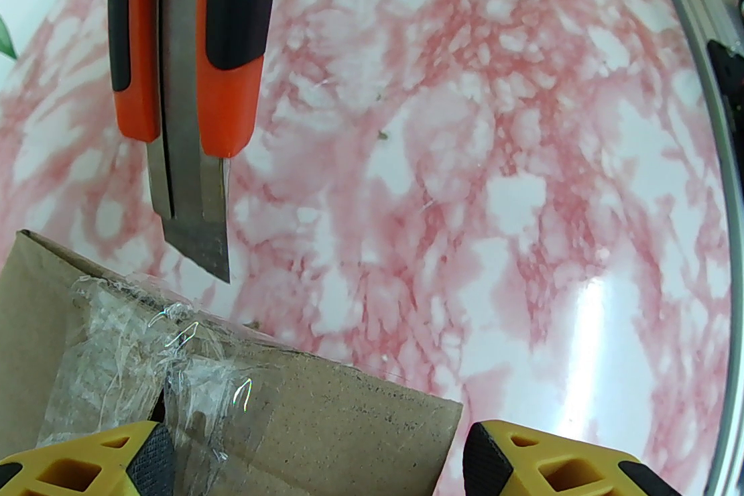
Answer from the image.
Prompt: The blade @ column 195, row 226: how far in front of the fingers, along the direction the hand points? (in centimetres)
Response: 3.1 cm

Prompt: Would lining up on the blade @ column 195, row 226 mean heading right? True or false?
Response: False

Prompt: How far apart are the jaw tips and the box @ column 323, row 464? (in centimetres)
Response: 1.3 cm

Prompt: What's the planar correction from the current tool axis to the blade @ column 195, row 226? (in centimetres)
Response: Left by 2.2 cm, up by 3.6 cm

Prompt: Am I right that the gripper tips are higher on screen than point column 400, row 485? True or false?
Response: True

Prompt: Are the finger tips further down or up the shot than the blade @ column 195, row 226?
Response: Down

